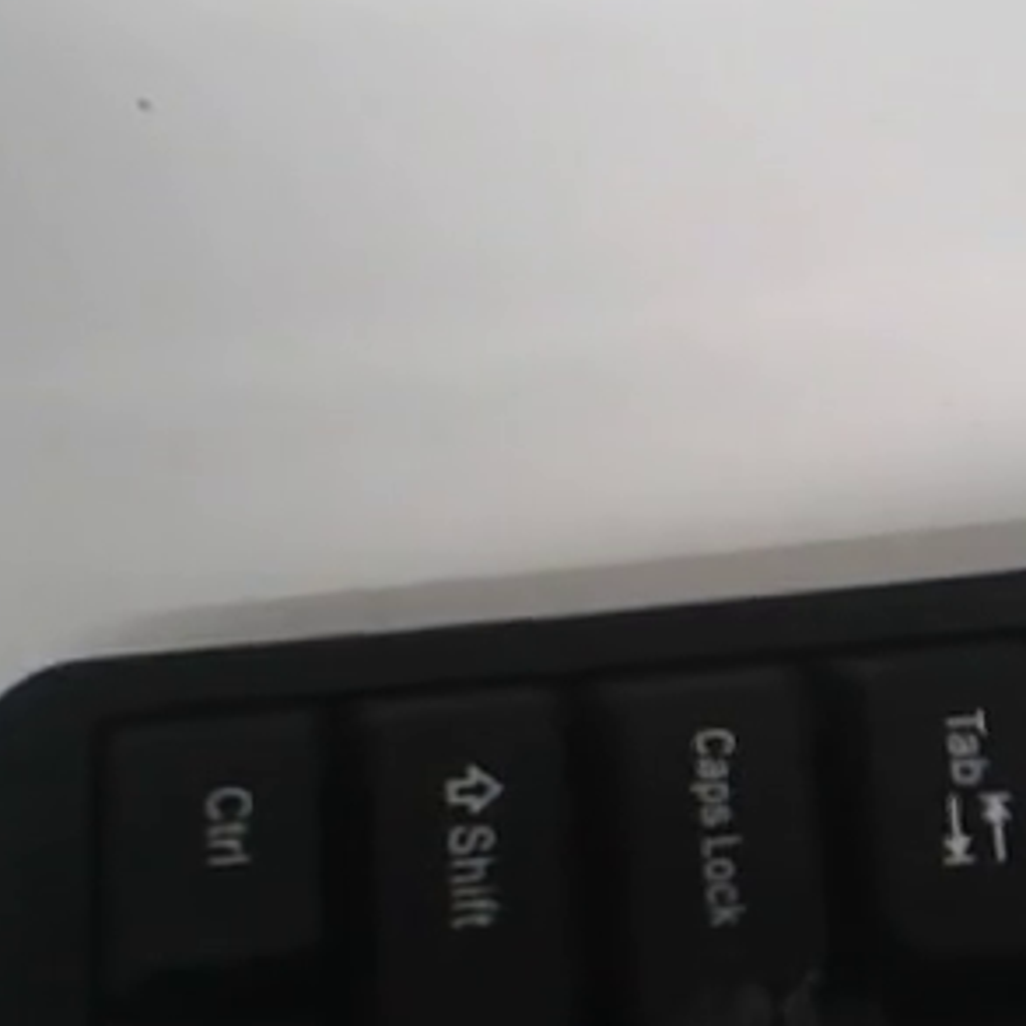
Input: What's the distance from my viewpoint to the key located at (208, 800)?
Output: 134 millimetres
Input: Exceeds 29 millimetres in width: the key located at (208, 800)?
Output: no
